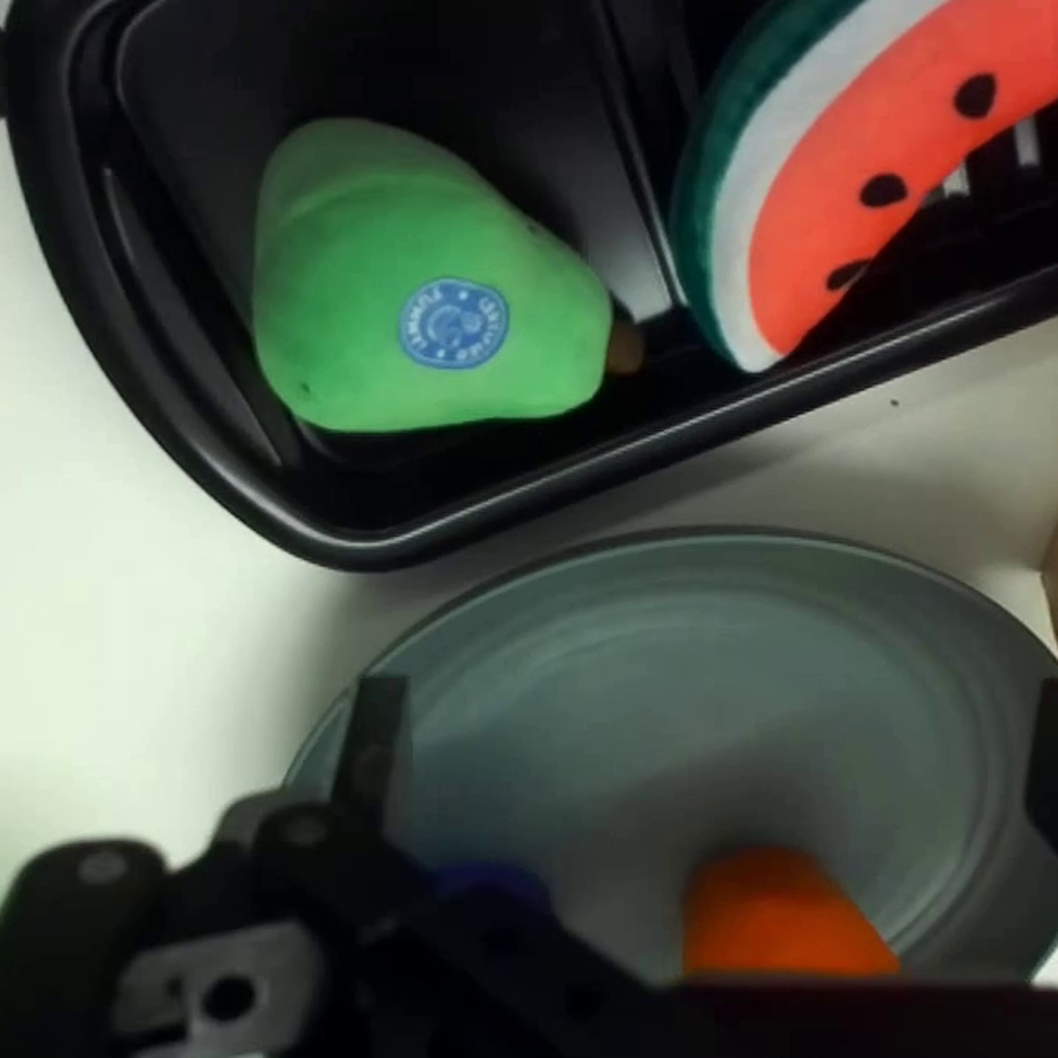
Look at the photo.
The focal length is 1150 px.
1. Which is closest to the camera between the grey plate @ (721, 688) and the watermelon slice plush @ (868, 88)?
The watermelon slice plush.
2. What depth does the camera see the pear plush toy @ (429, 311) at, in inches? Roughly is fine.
~9 inches.
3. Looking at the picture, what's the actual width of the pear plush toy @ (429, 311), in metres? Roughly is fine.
~0.07 metres.
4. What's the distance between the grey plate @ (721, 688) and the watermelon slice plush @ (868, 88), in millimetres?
~185 millimetres.
